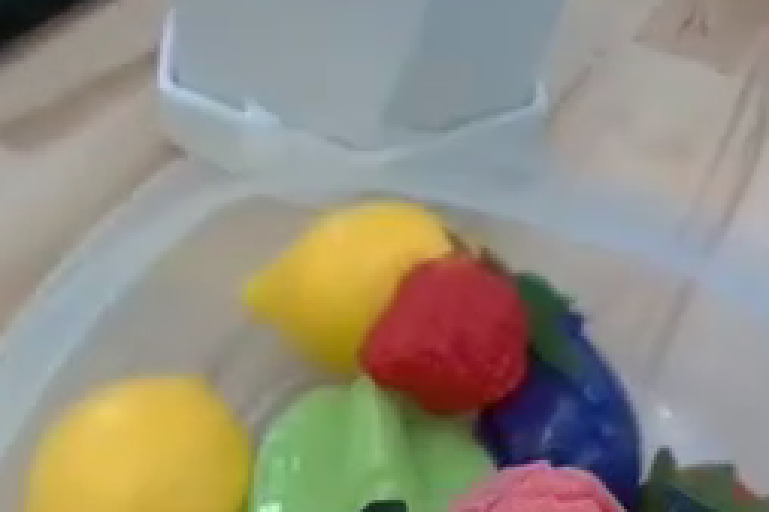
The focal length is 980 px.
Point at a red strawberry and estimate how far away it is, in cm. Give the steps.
Position in the image: (446, 343)
Edge pixels: (417, 402), (496, 273)
Size in the image = √((496 − 417)² + (402 − 273)²) = 151 px
Actual size ≈ 3.0 cm
Depth = focal length × actual size ÷ size in the image = 980 × 3.0 ÷ 151 = 19.5 cm
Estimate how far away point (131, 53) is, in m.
0.344
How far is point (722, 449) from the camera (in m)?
0.250
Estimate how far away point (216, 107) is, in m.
0.287
